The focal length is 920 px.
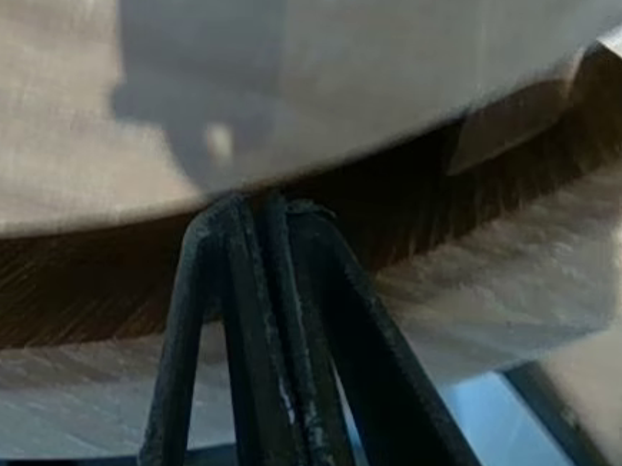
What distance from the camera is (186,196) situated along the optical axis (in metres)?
0.132

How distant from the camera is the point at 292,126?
0.412 feet

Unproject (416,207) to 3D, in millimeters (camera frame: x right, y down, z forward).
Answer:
(13, -3, 127)

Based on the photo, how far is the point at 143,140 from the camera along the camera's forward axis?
0.429 ft

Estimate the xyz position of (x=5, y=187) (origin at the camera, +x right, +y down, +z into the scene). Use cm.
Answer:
(-4.7, -0.7, 13.4)

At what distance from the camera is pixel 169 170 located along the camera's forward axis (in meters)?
0.132

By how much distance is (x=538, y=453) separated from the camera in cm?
49.5

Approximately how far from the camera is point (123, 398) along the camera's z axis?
0.441 ft

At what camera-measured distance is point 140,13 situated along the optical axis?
12.4 centimetres

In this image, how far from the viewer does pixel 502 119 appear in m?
0.128

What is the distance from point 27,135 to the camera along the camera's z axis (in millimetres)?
132
